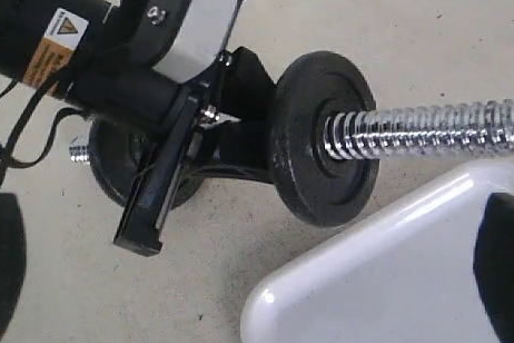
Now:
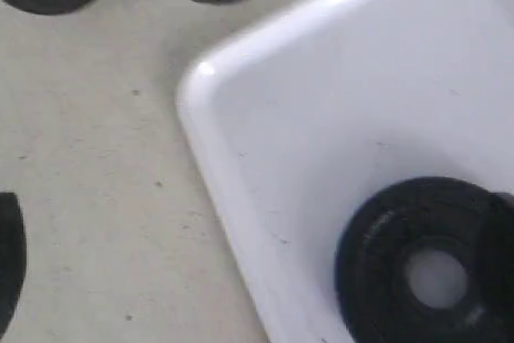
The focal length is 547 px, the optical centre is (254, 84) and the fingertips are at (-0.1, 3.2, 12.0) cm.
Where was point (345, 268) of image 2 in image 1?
out of view
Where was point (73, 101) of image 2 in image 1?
[141, 324]
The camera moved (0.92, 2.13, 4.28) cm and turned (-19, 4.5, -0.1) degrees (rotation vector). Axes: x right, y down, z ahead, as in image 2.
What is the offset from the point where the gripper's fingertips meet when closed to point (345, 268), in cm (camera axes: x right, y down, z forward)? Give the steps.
Match in image 1: out of view, so can't triangulate
Estimated depth: about 26.4 cm
Right of the camera = (x - centre x) * depth / focal length = (345 - 254) * 26.4 / 547 = 4.4 cm
Down from the camera = (y - centre y) * depth / focal length = (268 - 84) * 26.4 / 547 = 8.9 cm
Offset = (right, down, depth) - fingertips = (4.4, 8.9, 26.4) - (-0.1, 3.2, 12.0) = (4.5, 5.7, 14.4) cm
Between the fingers? no
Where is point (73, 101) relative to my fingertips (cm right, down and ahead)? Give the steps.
Match in image 1: (141, 324)
Lens distortion: small
Corrected for the turn = (141, 324) rotated by (19, -4.5, 0.1) degrees = (106, 131)
Shift in x = 106 - 73 = 33 px
Pixels from centre = 106 - 254 = -148 px
Depth = (focal length * move right - pixels from centre * move ahead) / shift = (547 * 0.92 - (-148) * 4.28) / 33 = (503.24 - (-633.44)) / 33 = 1136.68 / 33 = 34.4 cm
Right of the camera = (x - centre x) * depth / focal length = (73 - 254) * 34.4 / 547 = -11.4 cm
Down from the camera = (y - centre y) * depth / focal length = (101 - 84) * 34.4 / 547 = 1.1 cm
Offset = (right, down, depth) - fingertips = (-11.4, 1.1, 34.4) - (-0.1, 3.2, 12.0) = (-11.3, -2.1, 22.4) cm
Between the fingers? no
